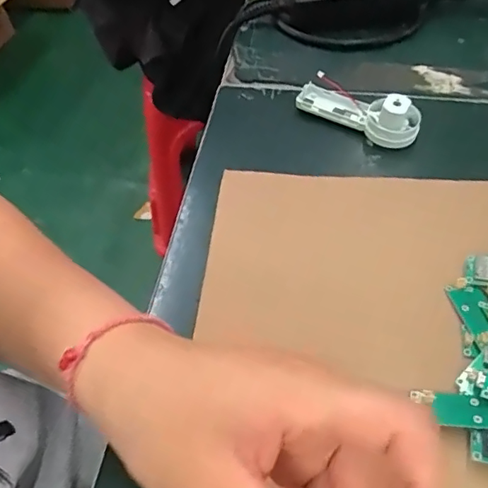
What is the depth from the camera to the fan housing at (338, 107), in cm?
38.2
